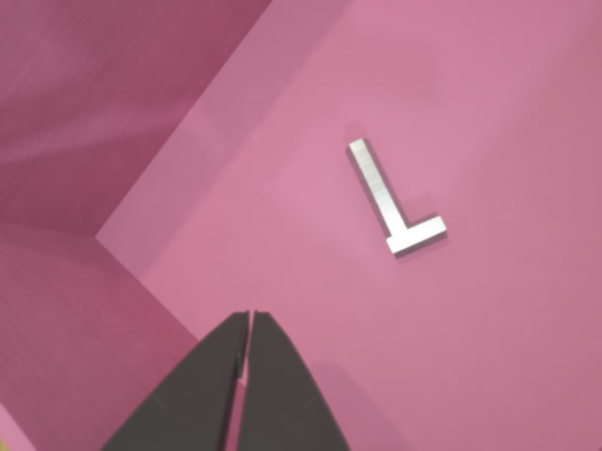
Relative to the camera, the bin seen at <267, 209> sits at a depth of 0.16 m.
Relative to the camera, the hex key seen at <390, 206> sits at a depth of 0.14 m.
Relative to the surface at <118, 29>, the surface at <297, 173> is further back by 0.03 m.
The segment joining the bin seen at <267, 209> and the surface at <156, 259> has a length of 0.05 m.
